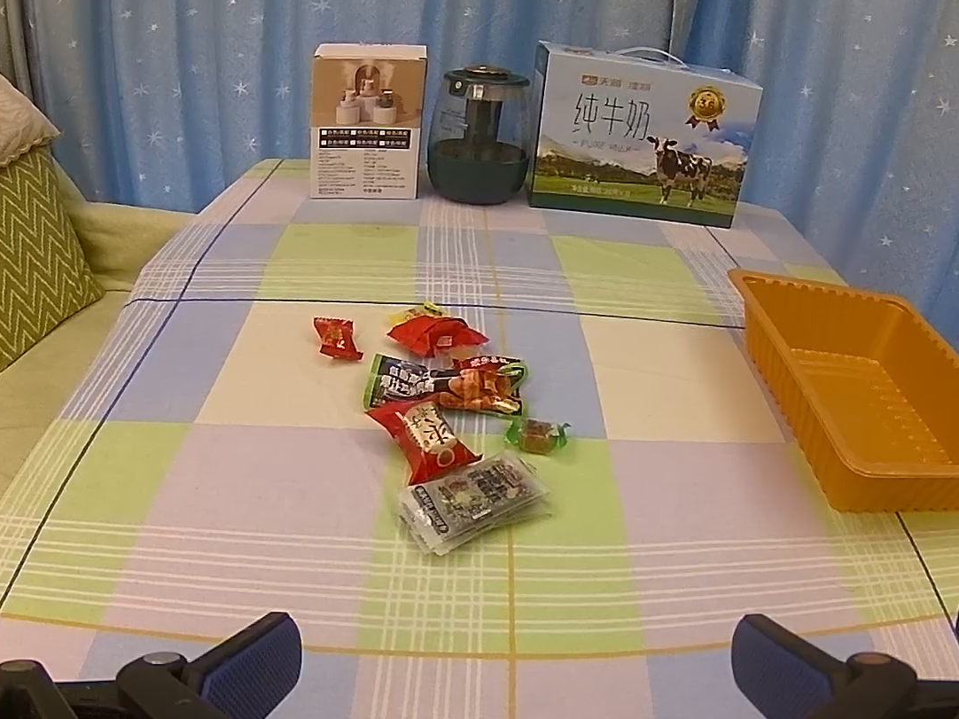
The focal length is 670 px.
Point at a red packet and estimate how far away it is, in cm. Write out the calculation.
Position in the image: (433, 451)
Opposite edges: (401, 401), (444, 472)
Apparent size = sqrt((444 - 401)**2 + (472 - 401)**2) = 83 px
Actual size ~ 5.3 cm
Depth = focal length * actual size / apparent size = 670 * 5.3 / 83 = 42.8 cm
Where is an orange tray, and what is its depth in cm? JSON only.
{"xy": [891, 419], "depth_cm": 53.3}
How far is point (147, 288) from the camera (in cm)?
56.1
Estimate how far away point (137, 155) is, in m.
1.150
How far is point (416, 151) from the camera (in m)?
0.732
